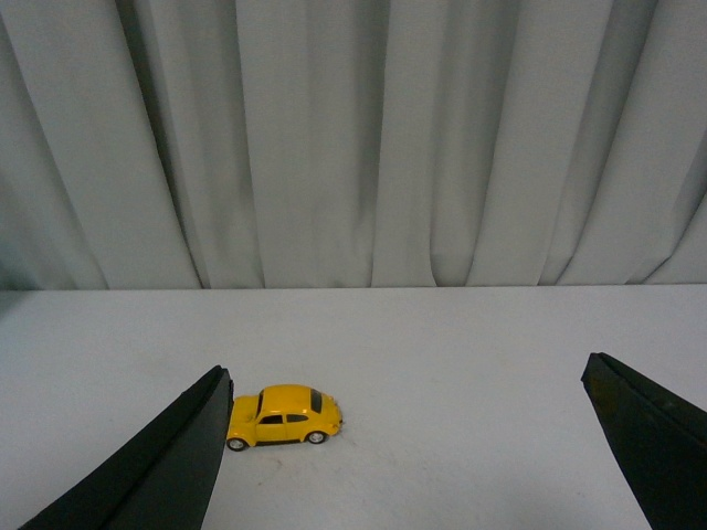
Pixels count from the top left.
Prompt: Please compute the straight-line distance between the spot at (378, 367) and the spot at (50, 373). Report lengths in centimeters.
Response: My estimate is 35.6 centimeters.

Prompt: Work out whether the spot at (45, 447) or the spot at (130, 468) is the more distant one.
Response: The spot at (45, 447) lies farther out.

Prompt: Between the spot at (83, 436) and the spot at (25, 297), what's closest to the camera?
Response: The spot at (83, 436) is closer to the camera.

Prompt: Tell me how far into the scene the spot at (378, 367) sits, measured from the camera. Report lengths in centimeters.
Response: It's about 47.7 centimeters away.

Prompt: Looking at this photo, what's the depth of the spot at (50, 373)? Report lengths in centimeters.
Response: Depth: 47.3 centimeters.

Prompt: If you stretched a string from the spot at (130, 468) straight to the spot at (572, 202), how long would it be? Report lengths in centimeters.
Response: It's about 56.1 centimeters.

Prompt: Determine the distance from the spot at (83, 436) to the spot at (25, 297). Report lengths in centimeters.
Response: Around 30.3 centimeters, point to point.

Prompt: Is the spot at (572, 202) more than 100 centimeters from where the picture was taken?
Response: nope

